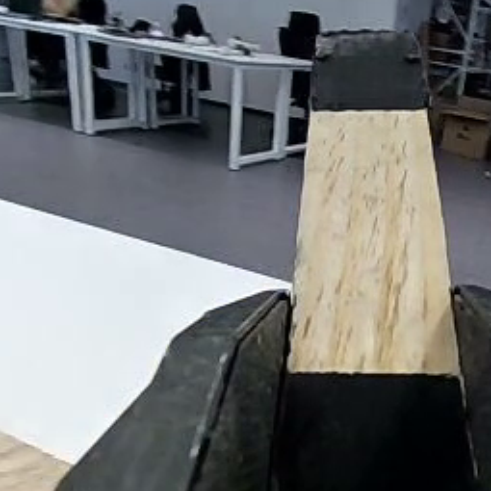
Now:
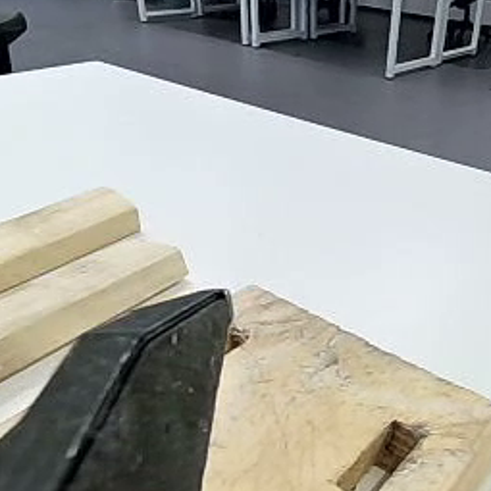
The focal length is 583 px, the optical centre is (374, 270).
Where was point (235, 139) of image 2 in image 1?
[19, 252]
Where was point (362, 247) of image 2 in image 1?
[143, 370]
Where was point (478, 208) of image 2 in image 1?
hidden
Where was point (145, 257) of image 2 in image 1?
out of view
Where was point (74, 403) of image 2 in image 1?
on the gripper
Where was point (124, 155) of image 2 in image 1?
out of view
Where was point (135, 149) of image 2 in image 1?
out of view
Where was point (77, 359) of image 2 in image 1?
on the gripper
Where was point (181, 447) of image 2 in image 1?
on the gripper
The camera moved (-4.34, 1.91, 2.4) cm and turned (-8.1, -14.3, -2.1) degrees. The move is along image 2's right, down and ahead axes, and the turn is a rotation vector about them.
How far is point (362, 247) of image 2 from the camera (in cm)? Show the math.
Same point in image 1: (143, 370)
Lens distortion: small
With the camera's turn undone = (143, 370) rotated by (8.1, 14.3, 2.1) degrees = (299, 277)
Parallax in x = 299 - 362 = -63 px
Pixels from centre = 299 - 374 = -75 px
Depth = (focal length * move right - pixels from centre * move ahead) / parallax = (583 * (-4.34) - (-75) * 2.4) / (-63) = (-2530.22 - (-180)) / (-63) = -2350.22 / (-63) = 37.3 cm
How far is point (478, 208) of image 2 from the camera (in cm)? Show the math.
Same point in image 1: hidden, so can't triangulate
Depth ~ 43.2 cm
